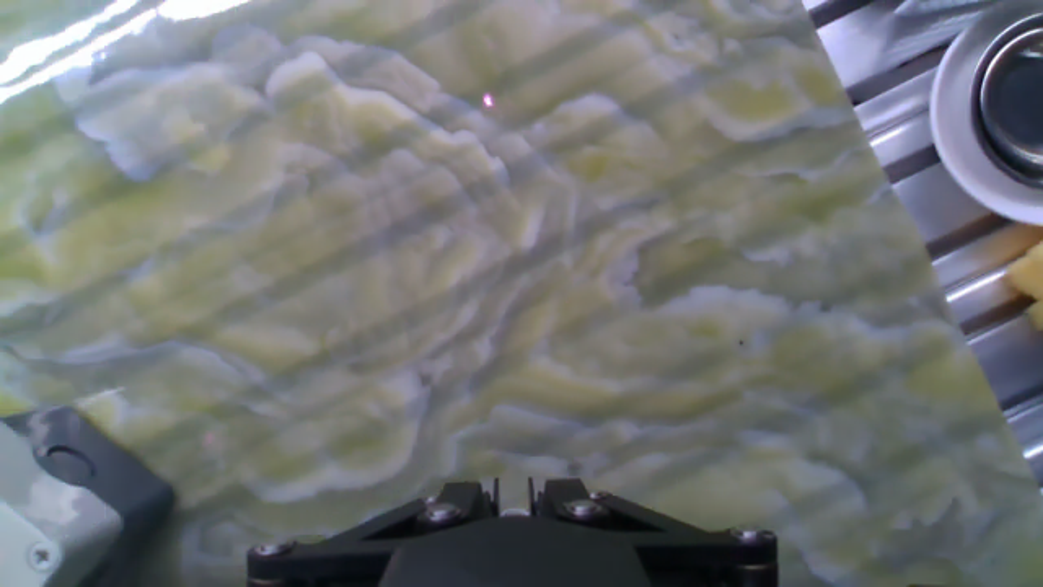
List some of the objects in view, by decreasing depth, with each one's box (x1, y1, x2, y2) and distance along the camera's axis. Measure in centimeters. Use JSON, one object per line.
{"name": "white bowl", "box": [931, 0, 1043, 225], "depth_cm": 31.7}
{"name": "grey plastic device", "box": [0, 408, 174, 587], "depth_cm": 29.4}

